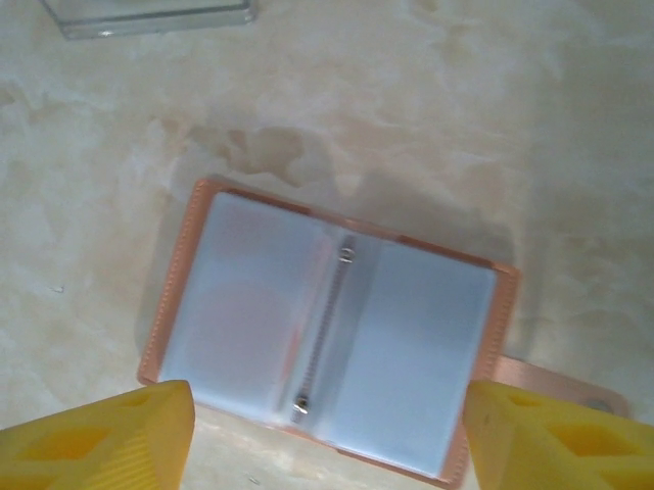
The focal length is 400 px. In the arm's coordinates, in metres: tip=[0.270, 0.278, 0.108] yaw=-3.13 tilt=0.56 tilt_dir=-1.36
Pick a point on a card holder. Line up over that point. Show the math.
Card holder: at (327, 326)
Spot straight below the gripper: (352, 346)
Error right in the picture: about -0.011 m
Error up in the picture: about 0.009 m
Picture right, in the arm's axes = (cos(yaw), sin(yaw)) = (cos(-3.13), sin(-3.13)) = (-1.000, -0.012)
Picture up, in the arm's axes = (-sin(yaw), cos(yaw)) = (0.012, -1.000)
Move = error right * picture right + error up * picture up = -0.011 * (-1.000, -0.012) + 0.009 * (0.012, -1.000) = (0.011, -0.009) m
New position = tip + move = (0.270, 0.278) + (0.011, -0.009) = (0.281, 0.269) m
Distance to move = sqrt(0.011^2 + (-0.009)^2) = 0.014 m
Lined up already (within 0.02 m)? 0.014 < 0.02, so yes
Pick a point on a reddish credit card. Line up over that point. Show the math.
Reddish credit card: at (240, 316)
Spot straight below the gripper: (352, 346)
Error right in the picture: about -0.051 m
Error up in the picture: about 0.014 m
Picture right, in the arm's axes = (cos(yaw), sin(yaw)) = (cos(-3.13), sin(-3.13)) = (-1.000, -0.012)
Picture up, in the arm's axes = (-sin(yaw), cos(yaw)) = (0.012, -1.000)
Move = error right * picture right + error up * picture up = -0.051 * (-1.000, -0.012) + 0.014 * (0.012, -1.000) = (0.051, -0.013) m
New position = tip + move = (0.270, 0.278) + (0.051, -0.013) = (0.321, 0.265) m
Distance to move = sqrt(0.051^2 + (-0.013)^2) = 0.053 m
Lined up already (within 0.02 m)? 0.053 >= 0.02, so no
